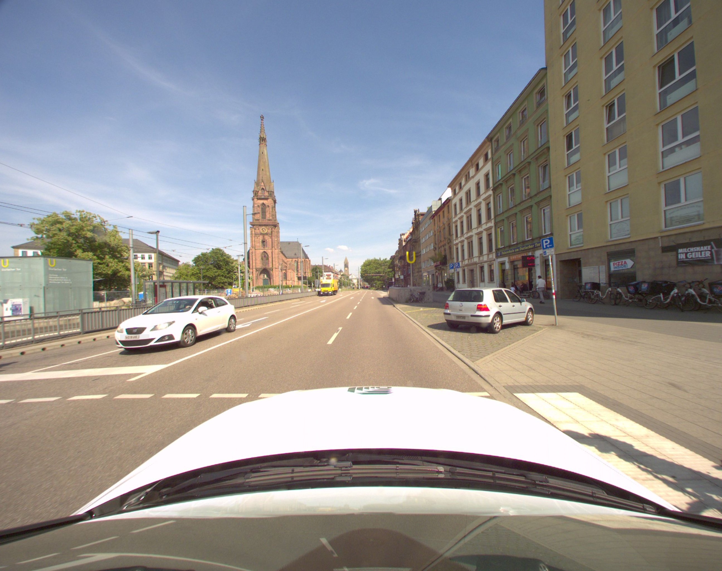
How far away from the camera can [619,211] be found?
14.6m

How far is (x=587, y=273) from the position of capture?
665 inches

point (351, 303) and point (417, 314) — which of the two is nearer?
point (417, 314)

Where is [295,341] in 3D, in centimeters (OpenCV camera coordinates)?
(-197, 159, 750)

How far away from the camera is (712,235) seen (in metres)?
10.7

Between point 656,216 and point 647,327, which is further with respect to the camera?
point 656,216

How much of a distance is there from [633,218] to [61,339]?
82.3 ft

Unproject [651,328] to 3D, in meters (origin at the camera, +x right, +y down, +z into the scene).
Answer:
(8.55, 1.31, 8.10)

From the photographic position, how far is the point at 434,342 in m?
7.15

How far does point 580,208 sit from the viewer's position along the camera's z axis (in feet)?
56.1

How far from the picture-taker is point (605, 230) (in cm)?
1541

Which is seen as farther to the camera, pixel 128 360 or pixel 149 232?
pixel 149 232

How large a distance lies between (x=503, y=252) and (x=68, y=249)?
82.1 metres

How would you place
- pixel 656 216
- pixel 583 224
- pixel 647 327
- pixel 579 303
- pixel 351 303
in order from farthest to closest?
pixel 351 303
pixel 583 224
pixel 579 303
pixel 656 216
pixel 647 327

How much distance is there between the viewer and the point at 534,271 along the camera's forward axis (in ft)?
72.8

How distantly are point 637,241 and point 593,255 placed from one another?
8.93 feet

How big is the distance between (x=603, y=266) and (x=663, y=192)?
4.54 m

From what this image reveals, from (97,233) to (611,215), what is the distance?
91044 mm

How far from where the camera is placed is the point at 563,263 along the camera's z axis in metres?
19.3

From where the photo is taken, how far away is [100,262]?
62888 millimetres

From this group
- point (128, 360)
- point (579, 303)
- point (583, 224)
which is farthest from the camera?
point (583, 224)

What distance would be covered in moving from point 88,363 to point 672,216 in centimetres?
2149

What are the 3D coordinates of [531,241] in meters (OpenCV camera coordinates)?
(13.80, -3.44, 22.49)
